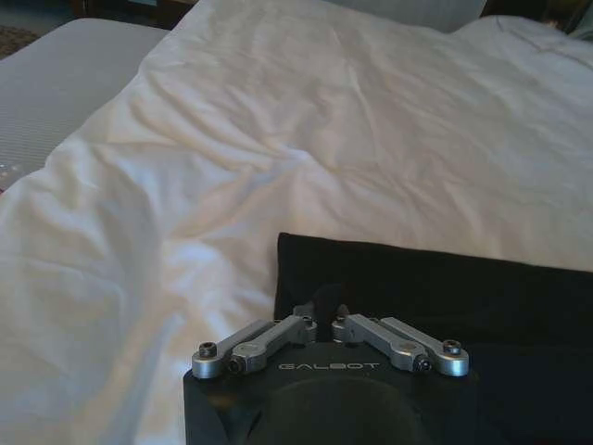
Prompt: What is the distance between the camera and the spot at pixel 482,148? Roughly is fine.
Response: Estimated at 63 cm.

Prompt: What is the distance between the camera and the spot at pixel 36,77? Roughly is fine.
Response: Estimated at 90 cm.

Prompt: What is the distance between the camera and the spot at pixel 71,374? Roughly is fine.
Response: Estimated at 23 cm.

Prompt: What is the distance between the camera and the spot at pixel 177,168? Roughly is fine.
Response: Estimated at 41 cm.

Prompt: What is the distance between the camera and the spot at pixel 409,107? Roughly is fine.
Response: Estimated at 69 cm.

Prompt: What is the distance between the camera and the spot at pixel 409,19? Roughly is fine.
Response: Estimated at 323 cm.

